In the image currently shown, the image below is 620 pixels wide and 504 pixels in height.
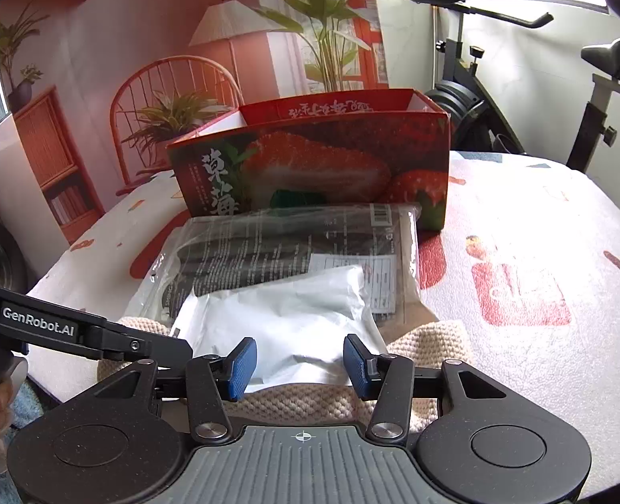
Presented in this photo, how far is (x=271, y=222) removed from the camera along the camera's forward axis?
0.275 metres

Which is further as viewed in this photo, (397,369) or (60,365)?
(60,365)

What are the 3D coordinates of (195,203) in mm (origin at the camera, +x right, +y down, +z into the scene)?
(-140, -62, 347)

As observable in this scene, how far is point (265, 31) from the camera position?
698 millimetres

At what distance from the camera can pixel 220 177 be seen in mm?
318

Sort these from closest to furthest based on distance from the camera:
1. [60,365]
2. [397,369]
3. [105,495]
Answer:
1. [105,495]
2. [397,369]
3. [60,365]

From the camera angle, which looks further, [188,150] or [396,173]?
[188,150]

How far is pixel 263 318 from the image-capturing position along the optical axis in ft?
0.654

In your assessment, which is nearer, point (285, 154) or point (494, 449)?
point (494, 449)

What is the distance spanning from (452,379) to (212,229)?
0.893 feet

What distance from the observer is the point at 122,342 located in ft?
0.404

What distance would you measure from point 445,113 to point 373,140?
0.076 m

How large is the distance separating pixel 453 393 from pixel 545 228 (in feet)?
1.110

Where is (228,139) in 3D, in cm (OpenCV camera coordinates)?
(-8.4, -11.8, 28.9)

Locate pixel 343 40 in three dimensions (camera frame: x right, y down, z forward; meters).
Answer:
(0.111, -0.672, 0.771)

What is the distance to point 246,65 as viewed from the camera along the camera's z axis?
2.439 feet

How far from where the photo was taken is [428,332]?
0.168m

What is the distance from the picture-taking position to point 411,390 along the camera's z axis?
0.071 metres

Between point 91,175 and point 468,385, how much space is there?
103.8 centimetres

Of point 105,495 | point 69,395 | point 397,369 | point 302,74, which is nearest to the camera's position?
point 105,495

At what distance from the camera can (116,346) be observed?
118mm

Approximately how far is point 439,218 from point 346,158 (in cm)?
11.7

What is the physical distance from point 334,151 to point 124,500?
0.948ft
